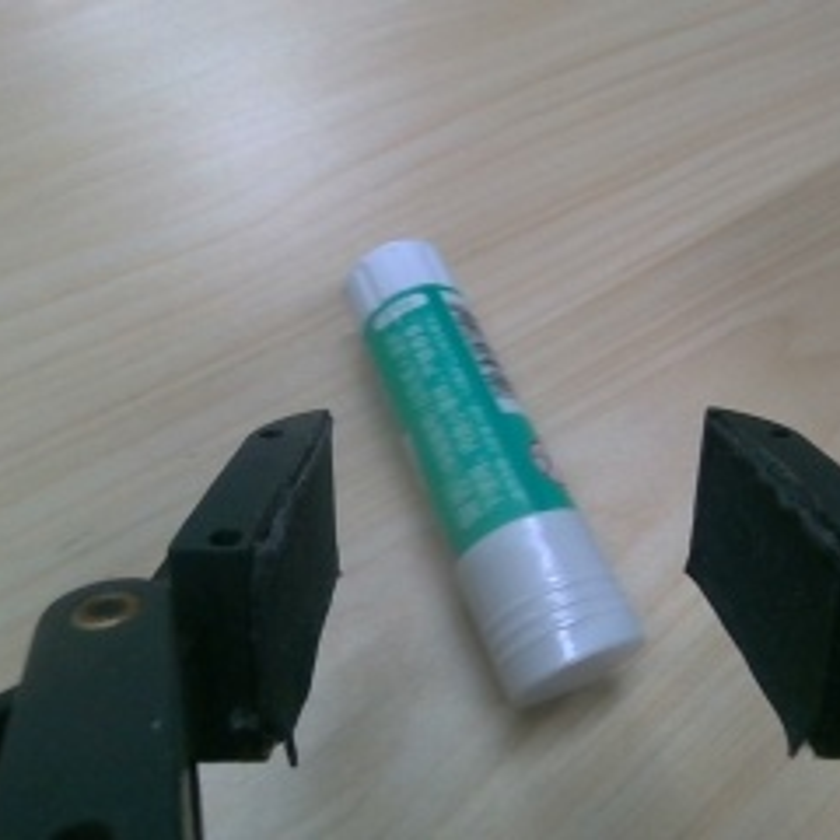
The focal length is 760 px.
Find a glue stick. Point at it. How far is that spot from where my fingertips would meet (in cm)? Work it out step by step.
Where the fingertips would meet: at (509, 470), depth ~ 11.4 cm
Glue stick: at (544, 600), depth ~ 13.2 cm
Forward = object depth - fingertip depth = 13.2 - 11.4 = 1.8 cm
Right of the fingertips ~ 0.8 cm
Down from the fingertips ~ 2.4 cm
Total distance = sqrt(forward**2 + right**2 + down**2) = sqrt(1.8**2 + 0.8**2 + 2.4**2) = 3.1 cm
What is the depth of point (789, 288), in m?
0.202
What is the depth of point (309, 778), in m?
0.133
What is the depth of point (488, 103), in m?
0.240
